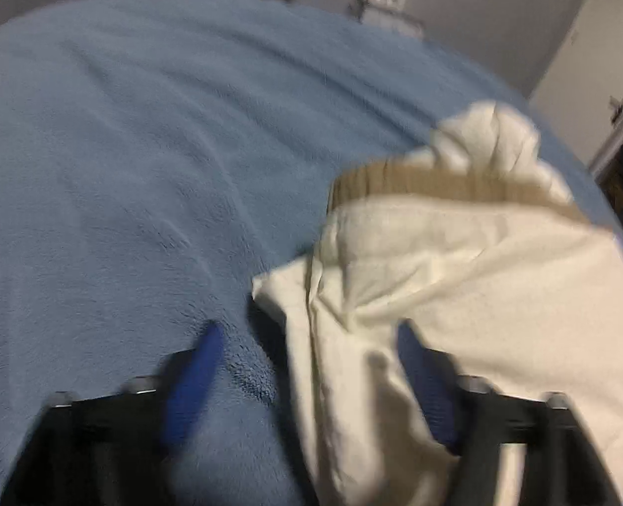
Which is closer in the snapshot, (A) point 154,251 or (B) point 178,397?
(B) point 178,397

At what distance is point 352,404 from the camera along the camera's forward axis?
10.7 cm

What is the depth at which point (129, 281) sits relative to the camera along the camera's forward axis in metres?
0.14

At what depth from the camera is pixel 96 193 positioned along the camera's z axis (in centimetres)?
16.0

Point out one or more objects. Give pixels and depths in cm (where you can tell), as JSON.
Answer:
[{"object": "fuzzy pale-blue blanket", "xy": [88, 146], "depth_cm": 17.5}, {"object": "tan ribbed band", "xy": [455, 185]}]

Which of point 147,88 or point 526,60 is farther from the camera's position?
point 526,60

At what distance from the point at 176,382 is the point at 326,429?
62 millimetres

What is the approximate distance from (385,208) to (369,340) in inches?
2.28

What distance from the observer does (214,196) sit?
18.6 cm

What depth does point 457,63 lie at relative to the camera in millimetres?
640

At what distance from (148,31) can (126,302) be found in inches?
15.96

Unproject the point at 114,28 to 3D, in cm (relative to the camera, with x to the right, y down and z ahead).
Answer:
(-30.1, -34.1, 29.3)

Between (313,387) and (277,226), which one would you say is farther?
(277,226)

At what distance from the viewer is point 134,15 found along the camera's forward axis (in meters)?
0.34

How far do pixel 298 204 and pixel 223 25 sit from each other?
378 mm

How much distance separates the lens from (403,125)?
1.011 feet

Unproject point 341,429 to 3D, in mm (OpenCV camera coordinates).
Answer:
(11, 66, 100)

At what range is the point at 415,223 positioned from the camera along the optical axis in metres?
0.13
